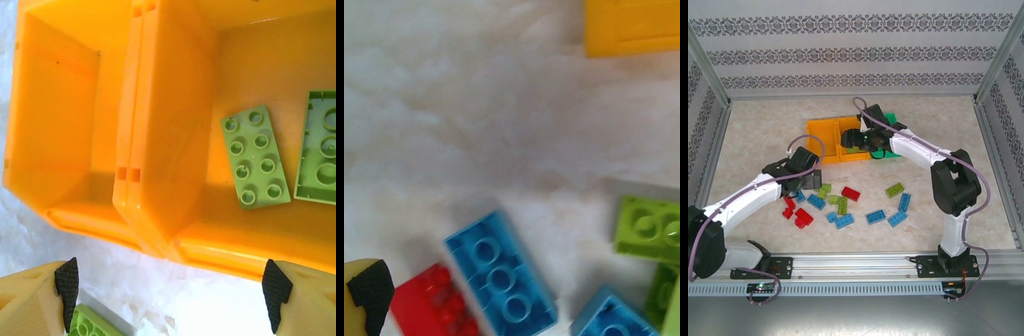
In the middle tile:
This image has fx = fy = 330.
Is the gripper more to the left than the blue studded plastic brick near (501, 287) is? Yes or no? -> No
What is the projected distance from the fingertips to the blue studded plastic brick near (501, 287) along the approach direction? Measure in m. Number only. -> 0.049
